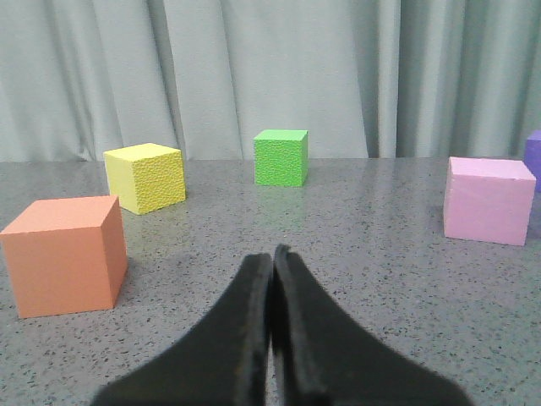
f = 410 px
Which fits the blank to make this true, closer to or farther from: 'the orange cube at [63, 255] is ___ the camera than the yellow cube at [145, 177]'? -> closer to
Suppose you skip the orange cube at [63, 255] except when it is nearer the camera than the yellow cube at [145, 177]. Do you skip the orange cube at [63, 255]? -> no
